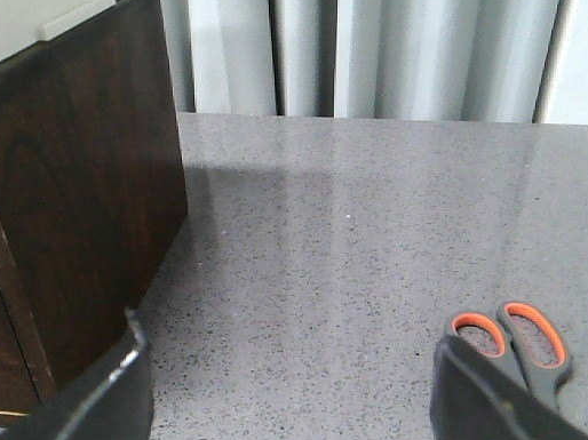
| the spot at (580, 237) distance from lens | 50.1 cm |
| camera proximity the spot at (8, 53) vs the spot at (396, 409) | the spot at (8, 53) |
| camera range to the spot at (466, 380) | 9.0 cm |
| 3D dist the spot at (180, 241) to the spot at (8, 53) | 25.8 cm |
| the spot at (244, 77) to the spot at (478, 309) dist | 43.6 cm |
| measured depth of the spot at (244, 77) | 71.9 cm |
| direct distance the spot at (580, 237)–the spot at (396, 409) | 26.3 cm |
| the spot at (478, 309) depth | 42.4 cm |
